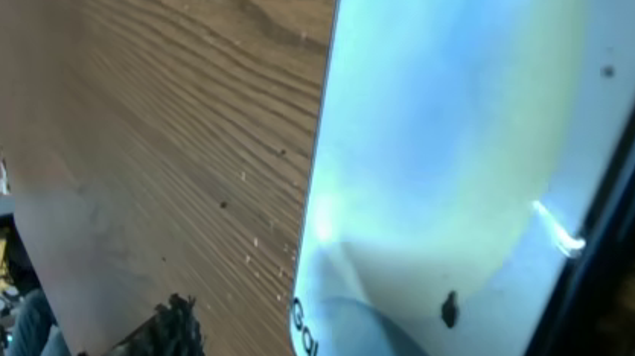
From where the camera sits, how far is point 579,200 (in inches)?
2.62

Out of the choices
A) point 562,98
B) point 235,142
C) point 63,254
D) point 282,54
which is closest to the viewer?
point 562,98

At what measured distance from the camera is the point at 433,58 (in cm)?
8.2

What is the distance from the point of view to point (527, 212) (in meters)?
0.07

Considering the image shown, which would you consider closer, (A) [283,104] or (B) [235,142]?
(A) [283,104]

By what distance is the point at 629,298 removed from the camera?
74mm

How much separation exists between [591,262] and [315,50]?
7.9 centimetres

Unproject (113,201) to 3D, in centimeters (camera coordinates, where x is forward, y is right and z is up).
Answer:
(30.4, -12.1, -1.4)

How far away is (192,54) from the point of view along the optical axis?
7.08 inches

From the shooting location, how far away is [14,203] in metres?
0.73

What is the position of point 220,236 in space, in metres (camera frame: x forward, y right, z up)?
(0.191, -0.036, -0.022)

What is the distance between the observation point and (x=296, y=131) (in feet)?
0.45

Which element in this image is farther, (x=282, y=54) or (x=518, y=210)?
(x=282, y=54)

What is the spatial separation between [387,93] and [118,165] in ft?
0.74

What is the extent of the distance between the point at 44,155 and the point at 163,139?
1.013 ft

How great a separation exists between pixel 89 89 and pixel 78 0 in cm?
5.1

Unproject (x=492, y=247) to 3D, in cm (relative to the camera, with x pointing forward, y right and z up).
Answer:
(7.9, 2.9, -1.1)

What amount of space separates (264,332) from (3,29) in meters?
0.51

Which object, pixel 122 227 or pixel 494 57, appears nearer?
pixel 494 57

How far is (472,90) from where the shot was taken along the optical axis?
76mm

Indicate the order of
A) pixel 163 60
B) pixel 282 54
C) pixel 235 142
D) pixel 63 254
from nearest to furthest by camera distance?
pixel 282 54
pixel 235 142
pixel 163 60
pixel 63 254

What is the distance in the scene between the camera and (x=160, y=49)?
20.2 cm

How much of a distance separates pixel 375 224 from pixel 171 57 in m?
0.13
